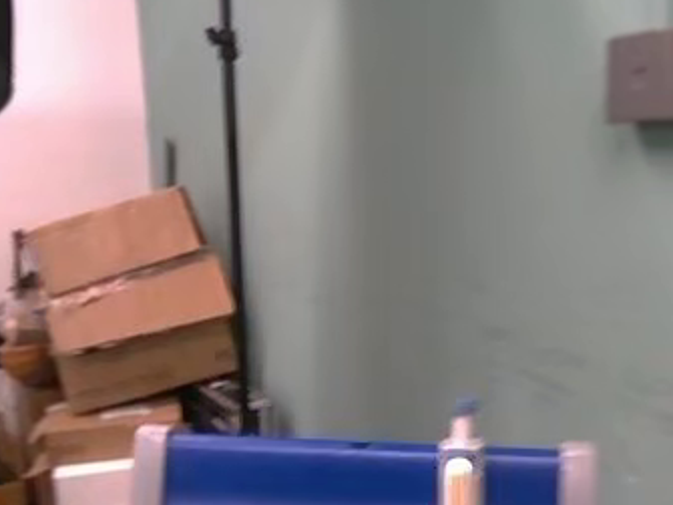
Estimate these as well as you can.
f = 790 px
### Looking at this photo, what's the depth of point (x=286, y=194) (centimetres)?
Roughly 166.9 centimetres

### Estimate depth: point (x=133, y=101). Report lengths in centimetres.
Roughly 262.7 centimetres

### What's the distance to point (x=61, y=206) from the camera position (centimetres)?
Roughly 257.5 centimetres

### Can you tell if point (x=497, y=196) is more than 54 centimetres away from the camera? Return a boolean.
True

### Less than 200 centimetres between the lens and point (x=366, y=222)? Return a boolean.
True

